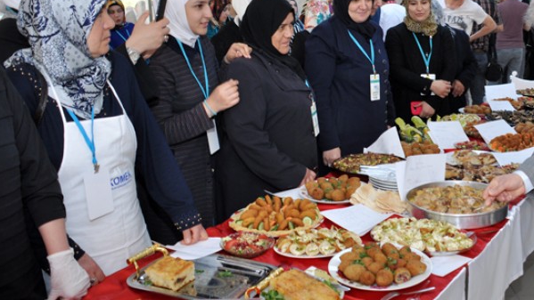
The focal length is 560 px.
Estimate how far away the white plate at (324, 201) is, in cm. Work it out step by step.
Edge pixels: (297, 189), (348, 203)
Physical span: about 18.9 cm
Span in the image = sqrt((348 - 297)^2 + (203 - 189)^2) = 53 px
Depth = focal length * physical span / span in the image = 560 * 18.9 / 53 = 199.7 cm
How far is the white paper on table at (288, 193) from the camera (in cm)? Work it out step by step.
Edge pixels: (274, 194), (303, 188)
Physical span: about 11.0 cm
Span in the image = sqrt((303 - 274)^2 + (194 - 188)^2) = 30 px
Depth = focal length * physical span / span in the image = 560 * 11.0 / 30 = 205.3 cm
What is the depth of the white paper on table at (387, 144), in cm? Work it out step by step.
Edge pixels: (363, 151), (404, 151)
Physical span: about 17.7 cm
Span in the image = 404 - 363 = 41 px
Depth = focal length * physical span / span in the image = 560 * 17.7 / 41 = 241.8 cm
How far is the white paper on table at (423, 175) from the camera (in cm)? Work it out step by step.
Edge pixels: (396, 183), (446, 158)
Physical span: about 19.9 cm
Span in the image = sqrt((446 - 396)^2 + (183 - 158)^2) = 56 px
Depth = focal length * physical span / span in the image = 560 * 19.9 / 56 = 199.0 cm
